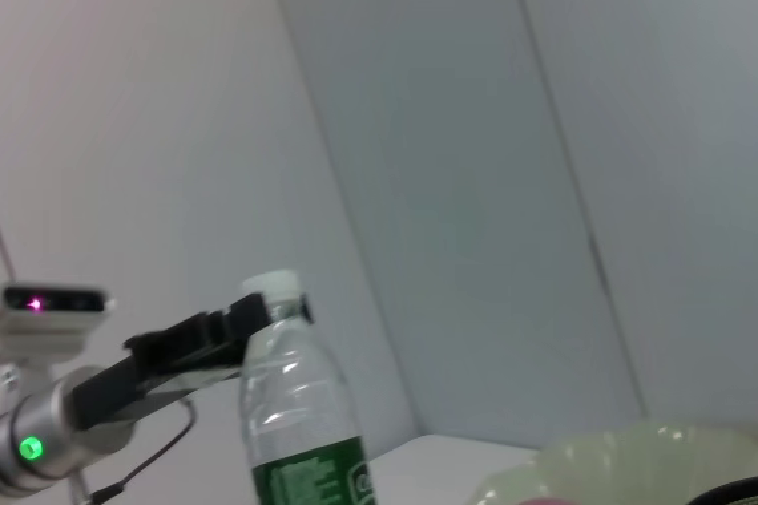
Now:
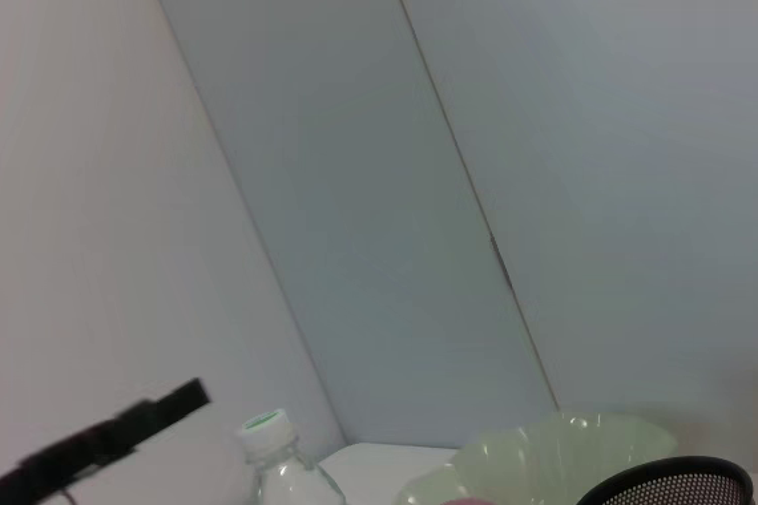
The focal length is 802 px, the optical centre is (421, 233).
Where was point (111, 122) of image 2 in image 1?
[219, 102]
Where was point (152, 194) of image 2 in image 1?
[253, 174]
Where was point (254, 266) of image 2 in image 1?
[345, 251]
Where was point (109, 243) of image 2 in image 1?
[211, 219]
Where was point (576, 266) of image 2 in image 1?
[678, 272]
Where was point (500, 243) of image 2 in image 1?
[598, 244]
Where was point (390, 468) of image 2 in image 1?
[467, 461]
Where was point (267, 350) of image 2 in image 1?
[352, 334]
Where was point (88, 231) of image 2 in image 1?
[192, 206]
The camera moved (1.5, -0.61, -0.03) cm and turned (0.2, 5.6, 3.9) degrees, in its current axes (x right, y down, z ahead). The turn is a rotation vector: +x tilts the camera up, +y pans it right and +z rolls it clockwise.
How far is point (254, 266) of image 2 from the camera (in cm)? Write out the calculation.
Same point in image 1: (345, 251)
Lens distortion: small
Without the rotation = (345, 251) rotated by (-0.2, -5.6, -3.9) degrees = (266, 262)
Shift in x = 266 - 254 = 12 px
Pixels from centre = 266 - 421 = -155 px
Depth = (focal length * move right - pixels from centre * move ahead) / shift = (802 * 1.5 - (-155) * (-0.03)) / 12 = (1203 - 4.65) / 12 = 1198.35 / 12 = 99.9 cm
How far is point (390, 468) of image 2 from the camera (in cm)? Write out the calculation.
Same point in image 1: (467, 461)
Lens distortion: small
Without the rotation = (467, 461) rotated by (-0.2, -5.6, -3.9) degrees = (404, 463)
Shift in x = 404 - 390 = 14 px
Pixels from centre = 404 - 421 = -17 px
Depth = (focal length * move right - pixels from centre * move ahead) / shift = (802 * 1.5 - (-17) * (-0.03)) / 14 = (1203 - 0.51) / 14 = 1202.49 / 14 = 85.9 cm
